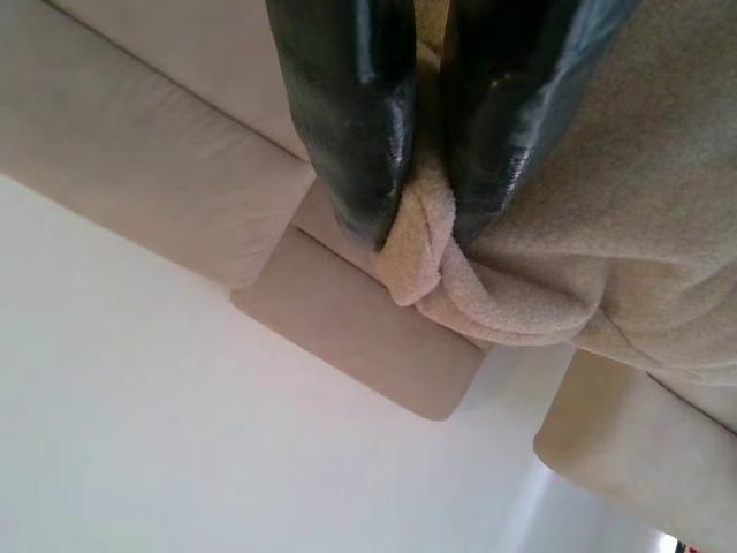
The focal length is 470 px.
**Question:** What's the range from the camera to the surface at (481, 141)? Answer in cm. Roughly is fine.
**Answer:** 6 cm

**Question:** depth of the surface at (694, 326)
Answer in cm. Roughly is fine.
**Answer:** 12 cm

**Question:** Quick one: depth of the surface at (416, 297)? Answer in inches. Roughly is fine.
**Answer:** 3 in

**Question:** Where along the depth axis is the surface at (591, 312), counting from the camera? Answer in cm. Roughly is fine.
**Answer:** 11 cm

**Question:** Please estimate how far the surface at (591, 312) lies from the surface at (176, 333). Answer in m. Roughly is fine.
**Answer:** 0.92 m

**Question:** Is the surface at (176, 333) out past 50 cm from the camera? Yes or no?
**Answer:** yes

